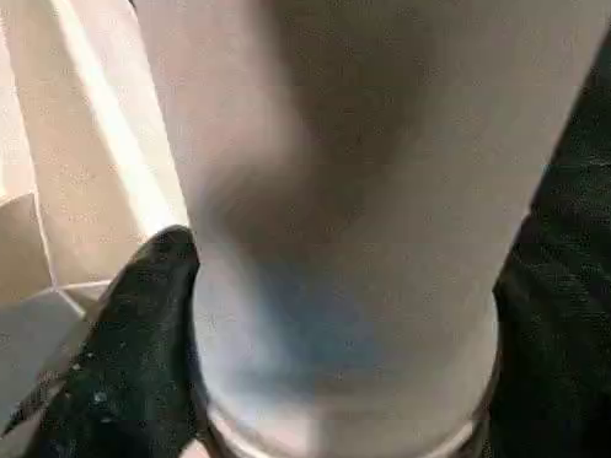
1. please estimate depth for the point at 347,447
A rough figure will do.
The range from the camera to the point at 347,447 is 8 centimeters.
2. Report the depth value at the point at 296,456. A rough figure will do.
From the lens, the point at 296,456 is about 8 centimeters away.
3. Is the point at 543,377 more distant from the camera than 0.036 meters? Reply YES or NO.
YES
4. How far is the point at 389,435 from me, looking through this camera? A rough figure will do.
The camera sees the point at 389,435 at a depth of 8 centimeters.
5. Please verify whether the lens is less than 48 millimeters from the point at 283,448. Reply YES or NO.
NO
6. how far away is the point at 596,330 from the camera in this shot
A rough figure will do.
From the viewpoint of this photo, the point at 596,330 is 7 centimeters away.
